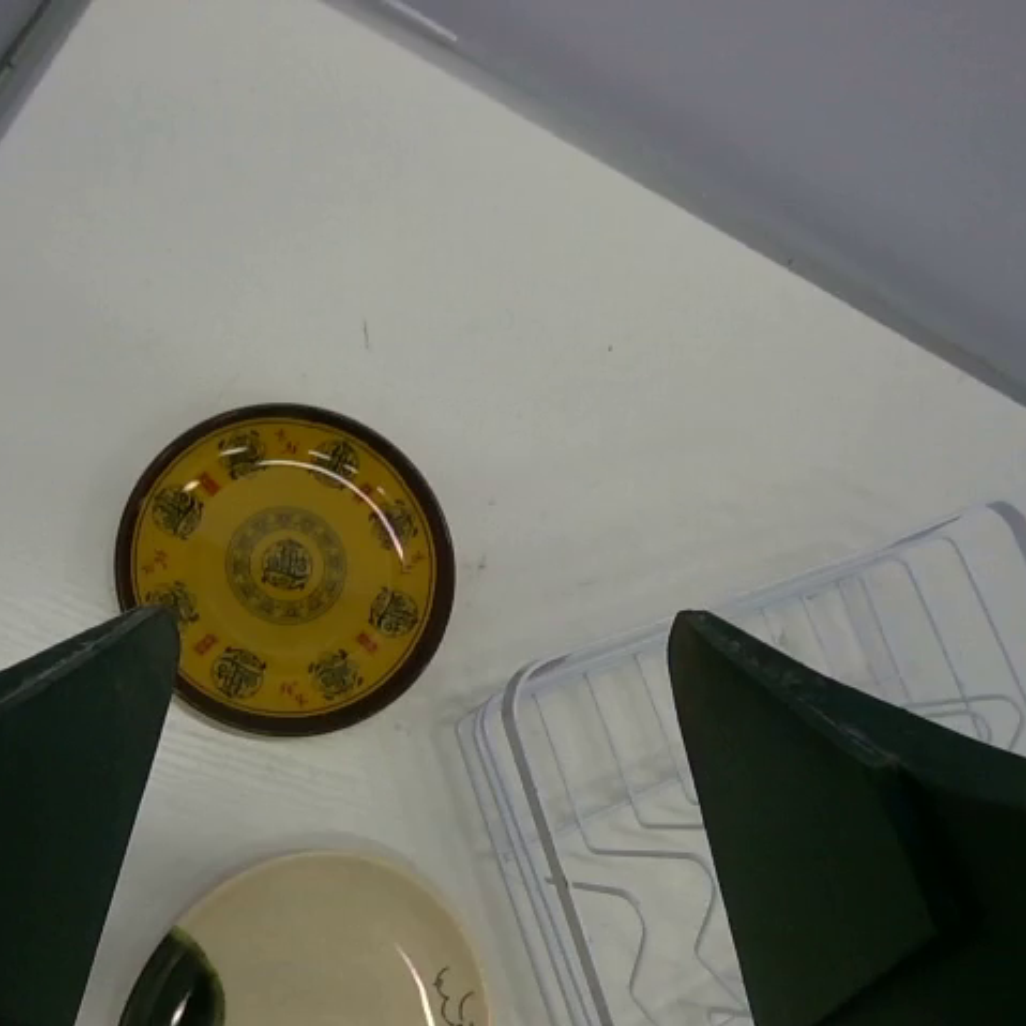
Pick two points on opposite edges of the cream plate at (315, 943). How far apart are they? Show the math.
Physical size ≈ 12.5 cm
Edge pixels: (166, 939), (465, 939)
Size in the image = 465 - 166 = 299 px
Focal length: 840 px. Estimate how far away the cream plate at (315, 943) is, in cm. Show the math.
Depth = focal length × physical size / size in the image = 840 × 12.5 / 299 = 35.1 cm
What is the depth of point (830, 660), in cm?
48.5
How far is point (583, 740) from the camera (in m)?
0.414
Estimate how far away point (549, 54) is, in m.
0.512
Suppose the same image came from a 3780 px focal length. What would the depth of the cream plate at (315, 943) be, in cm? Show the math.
Depth = focal length × physical size / size in the image = 3780 × 12.5 / 299 = 158.0 cm
